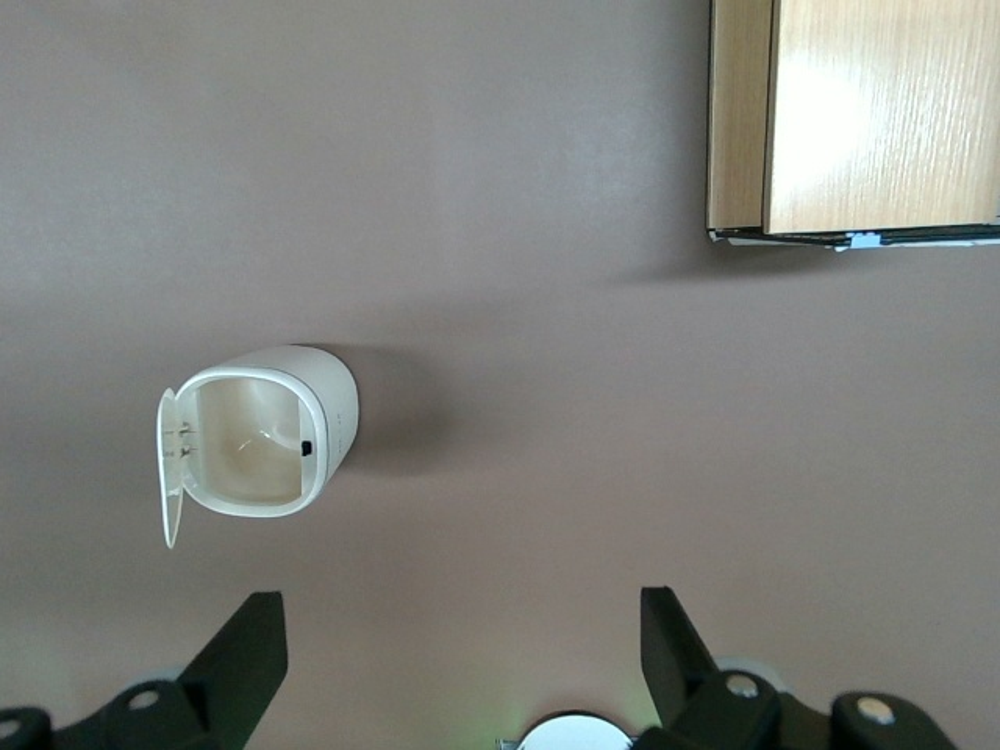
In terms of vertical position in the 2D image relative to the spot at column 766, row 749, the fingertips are further up.
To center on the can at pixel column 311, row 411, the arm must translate left.
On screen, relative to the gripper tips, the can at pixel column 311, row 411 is higher.
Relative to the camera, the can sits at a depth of 0.487m.
